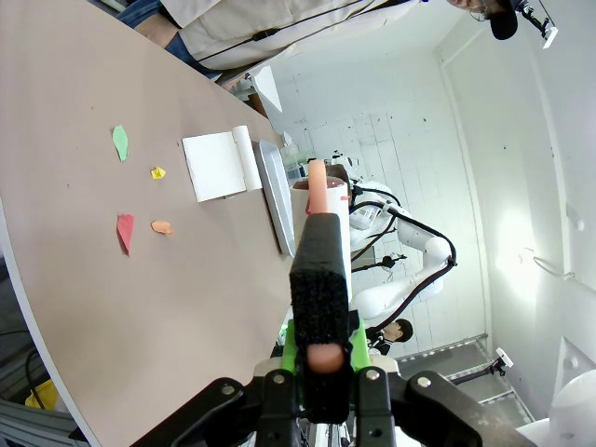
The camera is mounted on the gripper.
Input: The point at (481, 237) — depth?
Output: ~147.7 inches.
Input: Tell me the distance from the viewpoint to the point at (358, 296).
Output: ~45.7 inches.
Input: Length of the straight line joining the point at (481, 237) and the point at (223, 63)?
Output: ~152.5 inches.
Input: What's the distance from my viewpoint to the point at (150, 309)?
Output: ~12.7 inches.
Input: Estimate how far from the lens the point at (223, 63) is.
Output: ~28.3 inches.
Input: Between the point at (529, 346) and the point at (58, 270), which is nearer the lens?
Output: The point at (58, 270).
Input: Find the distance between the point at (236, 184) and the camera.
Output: ~20.8 inches.
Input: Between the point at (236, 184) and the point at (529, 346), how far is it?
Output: ~135.0 inches.
